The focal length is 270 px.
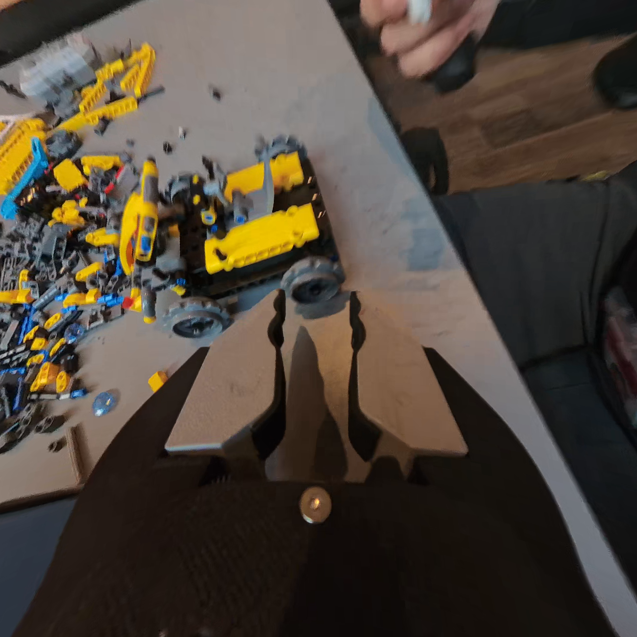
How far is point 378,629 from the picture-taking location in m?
0.037

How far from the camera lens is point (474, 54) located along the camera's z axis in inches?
7.78

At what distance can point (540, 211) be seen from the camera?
274 millimetres

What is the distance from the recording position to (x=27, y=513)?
0.136 metres

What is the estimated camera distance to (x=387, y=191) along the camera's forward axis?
0.677ft

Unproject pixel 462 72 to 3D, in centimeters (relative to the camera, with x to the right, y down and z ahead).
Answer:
(10.8, -18.4, 20.0)

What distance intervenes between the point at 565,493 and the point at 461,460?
11.6 centimetres

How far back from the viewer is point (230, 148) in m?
0.264

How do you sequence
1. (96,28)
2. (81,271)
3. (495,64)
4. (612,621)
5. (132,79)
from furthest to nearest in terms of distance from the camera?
(495,64), (96,28), (132,79), (81,271), (612,621)

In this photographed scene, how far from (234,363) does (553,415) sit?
0.275m

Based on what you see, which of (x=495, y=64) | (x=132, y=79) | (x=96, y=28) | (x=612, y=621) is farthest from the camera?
(x=495, y=64)

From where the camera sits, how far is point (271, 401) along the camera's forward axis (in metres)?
0.074

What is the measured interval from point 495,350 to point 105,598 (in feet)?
0.576

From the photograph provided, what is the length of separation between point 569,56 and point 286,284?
1.732 meters

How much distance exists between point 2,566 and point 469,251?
0.387 metres

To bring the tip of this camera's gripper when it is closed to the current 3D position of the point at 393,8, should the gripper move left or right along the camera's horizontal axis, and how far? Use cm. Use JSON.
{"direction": "right", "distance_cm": 4.5}

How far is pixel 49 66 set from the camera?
34.1 centimetres

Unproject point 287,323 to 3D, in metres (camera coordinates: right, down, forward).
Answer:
(-0.022, 0.004, 0.185)

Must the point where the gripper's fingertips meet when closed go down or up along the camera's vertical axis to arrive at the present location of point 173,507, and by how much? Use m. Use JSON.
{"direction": "down", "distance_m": 0.050}

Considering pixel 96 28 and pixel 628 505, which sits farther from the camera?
pixel 96 28

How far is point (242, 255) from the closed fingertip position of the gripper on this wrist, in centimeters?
5.2

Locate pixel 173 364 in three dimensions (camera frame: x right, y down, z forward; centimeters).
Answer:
(-10.5, 3.3, 19.3)

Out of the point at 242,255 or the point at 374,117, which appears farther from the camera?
the point at 374,117

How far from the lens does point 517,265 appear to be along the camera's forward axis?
0.870ft

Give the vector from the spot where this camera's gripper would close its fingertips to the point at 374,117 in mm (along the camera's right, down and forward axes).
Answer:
(49, -163, 84)

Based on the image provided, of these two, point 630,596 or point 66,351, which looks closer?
point 630,596

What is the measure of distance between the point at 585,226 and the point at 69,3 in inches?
32.57
